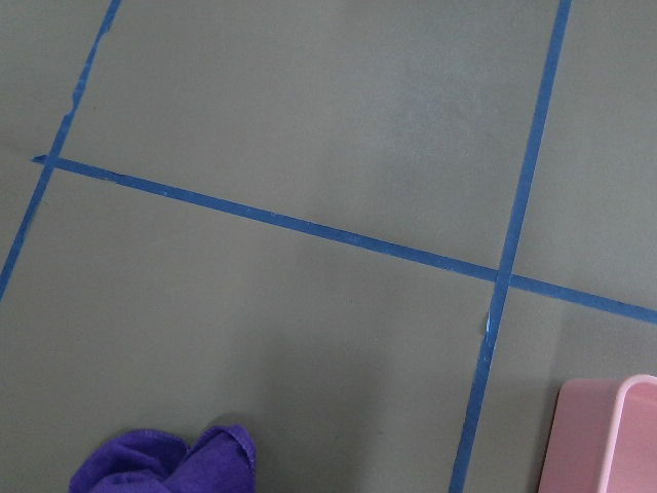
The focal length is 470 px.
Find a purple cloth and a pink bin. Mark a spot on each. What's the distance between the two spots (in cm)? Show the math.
Purple cloth: pixel (145, 461), depth ≈ 35.7 cm
Pink bin: pixel (603, 437), depth ≈ 26.1 cm
Offset in the image plane ≈ 29.5 cm
Depth offset = 35.7 − 26.1 = 9.6 cm
Straight-line distance = √(offset in the image plane² + depth offset²) = √(29.5² + 9.6²) = 31.0 cm
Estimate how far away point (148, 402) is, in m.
0.379
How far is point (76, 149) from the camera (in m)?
0.424
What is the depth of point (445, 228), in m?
0.386
